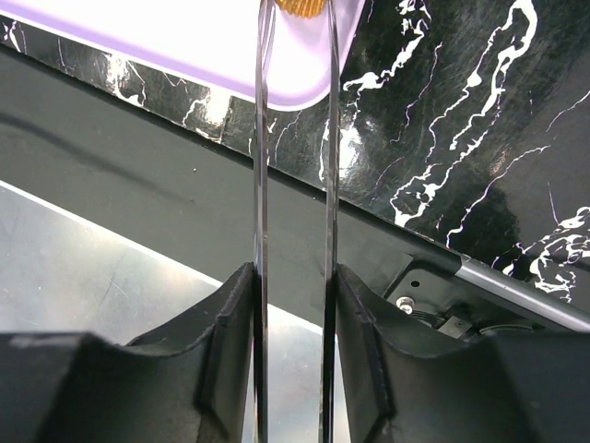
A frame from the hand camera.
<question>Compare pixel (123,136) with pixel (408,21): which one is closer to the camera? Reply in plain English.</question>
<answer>Pixel (408,21) is closer to the camera.</answer>
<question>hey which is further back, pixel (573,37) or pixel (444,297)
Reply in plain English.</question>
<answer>Pixel (444,297).</answer>
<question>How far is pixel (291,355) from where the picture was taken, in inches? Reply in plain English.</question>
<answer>14.2 in.</answer>
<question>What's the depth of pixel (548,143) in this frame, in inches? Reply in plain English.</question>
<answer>It's 8.1 in away.</answer>
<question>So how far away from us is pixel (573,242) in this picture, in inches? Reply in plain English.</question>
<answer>Estimated at 9.1 in.</answer>
